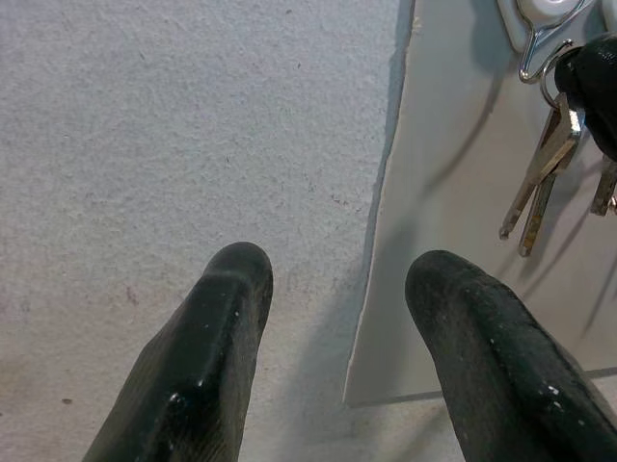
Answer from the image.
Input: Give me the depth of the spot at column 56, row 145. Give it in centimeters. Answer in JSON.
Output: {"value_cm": 12.0}
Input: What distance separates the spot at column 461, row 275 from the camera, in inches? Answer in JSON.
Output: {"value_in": 3.3}
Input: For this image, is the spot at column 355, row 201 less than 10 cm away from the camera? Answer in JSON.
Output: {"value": false}
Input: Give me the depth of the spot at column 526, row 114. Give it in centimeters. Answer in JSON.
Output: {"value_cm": 15.6}
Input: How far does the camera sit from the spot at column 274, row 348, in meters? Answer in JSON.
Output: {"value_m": 0.171}
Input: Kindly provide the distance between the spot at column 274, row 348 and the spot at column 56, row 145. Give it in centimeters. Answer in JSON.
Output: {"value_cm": 11.2}
